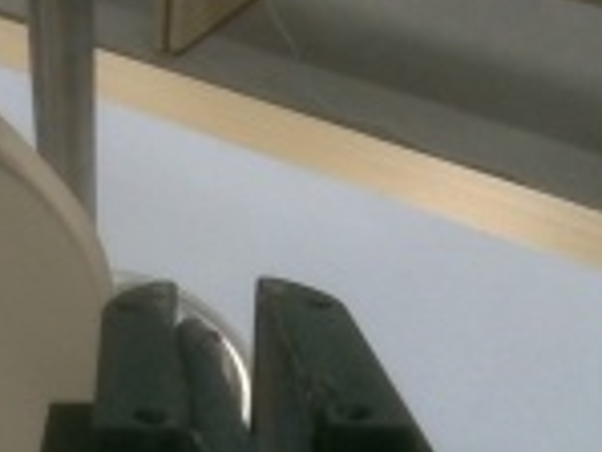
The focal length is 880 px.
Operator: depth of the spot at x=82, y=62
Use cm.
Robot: Roughly 24.6 centimetres.
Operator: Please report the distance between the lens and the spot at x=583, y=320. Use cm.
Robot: Somewhere near 41.7 centimetres.
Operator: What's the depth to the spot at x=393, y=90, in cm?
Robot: I'd say 192.2 centimetres.
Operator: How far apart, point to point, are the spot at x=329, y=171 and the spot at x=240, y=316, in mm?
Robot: I get 158 millimetres.
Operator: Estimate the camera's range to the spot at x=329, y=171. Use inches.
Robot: Around 20.5 inches.
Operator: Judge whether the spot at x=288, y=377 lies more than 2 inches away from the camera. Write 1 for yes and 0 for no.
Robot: 1
